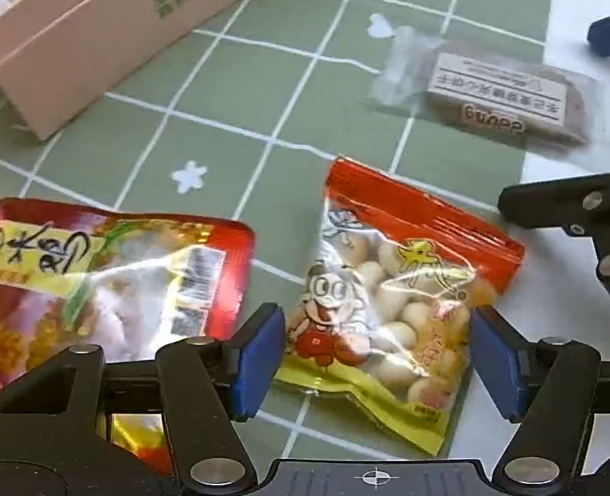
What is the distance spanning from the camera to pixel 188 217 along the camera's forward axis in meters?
0.198

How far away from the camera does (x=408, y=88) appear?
213mm

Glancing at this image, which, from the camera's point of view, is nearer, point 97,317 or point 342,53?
point 97,317

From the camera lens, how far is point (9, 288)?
0.579 feet

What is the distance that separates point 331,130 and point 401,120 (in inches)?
1.14

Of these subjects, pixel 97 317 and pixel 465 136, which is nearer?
pixel 97 317

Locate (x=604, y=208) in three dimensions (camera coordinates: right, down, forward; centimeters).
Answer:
(8.4, -1.0, 13.3)

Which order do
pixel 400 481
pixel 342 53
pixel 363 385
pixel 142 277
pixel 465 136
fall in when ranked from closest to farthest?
pixel 400 481
pixel 363 385
pixel 142 277
pixel 465 136
pixel 342 53

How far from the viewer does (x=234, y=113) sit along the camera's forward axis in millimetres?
216

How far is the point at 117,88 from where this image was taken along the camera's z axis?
0.228 m

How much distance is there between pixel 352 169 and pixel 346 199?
0.39 inches

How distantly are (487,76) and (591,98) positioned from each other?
0.049 metres

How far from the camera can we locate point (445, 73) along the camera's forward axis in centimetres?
21.2

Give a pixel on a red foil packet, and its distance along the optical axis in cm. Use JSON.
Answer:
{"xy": [88, 280], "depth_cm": 17.8}

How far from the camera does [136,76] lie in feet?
0.754

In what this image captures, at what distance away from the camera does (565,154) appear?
19.4cm

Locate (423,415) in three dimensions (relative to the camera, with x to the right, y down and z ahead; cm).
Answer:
(3.5, 5.1, 15.4)

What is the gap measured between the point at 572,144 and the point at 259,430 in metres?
0.163
